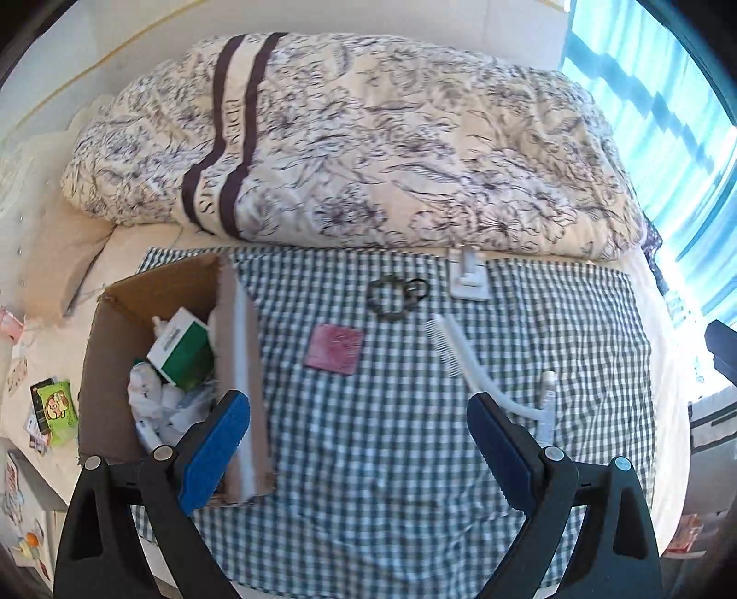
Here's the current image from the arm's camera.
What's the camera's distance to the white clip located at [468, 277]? 42.5 centimetres.
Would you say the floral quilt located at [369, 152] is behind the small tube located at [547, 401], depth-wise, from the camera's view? Yes.
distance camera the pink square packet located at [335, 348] 39.2 centimetres.
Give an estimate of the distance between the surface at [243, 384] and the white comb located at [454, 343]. 28.2 centimetres.
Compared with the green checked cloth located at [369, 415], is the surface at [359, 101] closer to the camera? No.
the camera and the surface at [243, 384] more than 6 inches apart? Yes.
